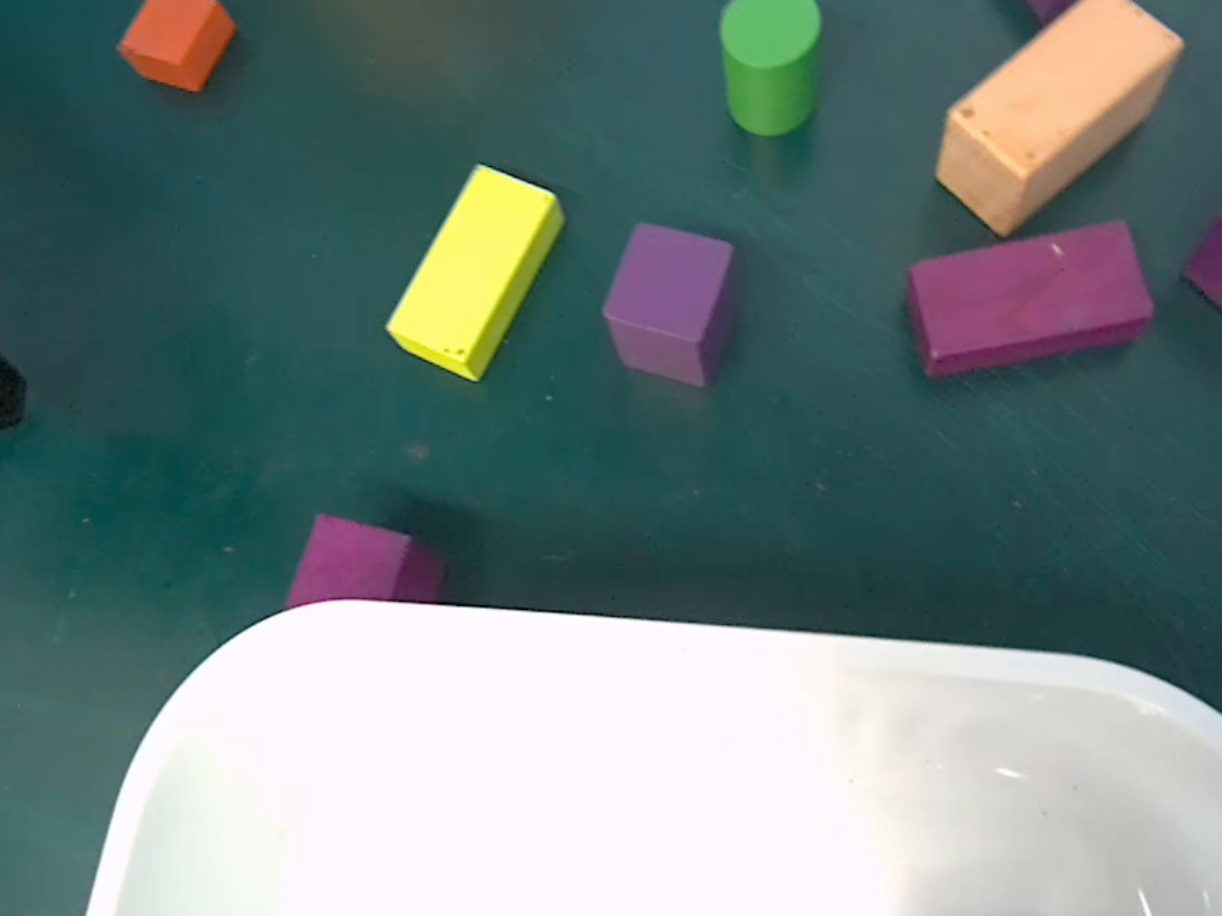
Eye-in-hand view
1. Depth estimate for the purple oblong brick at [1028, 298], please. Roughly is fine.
26cm from the camera.
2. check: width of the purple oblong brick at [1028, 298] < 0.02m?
no
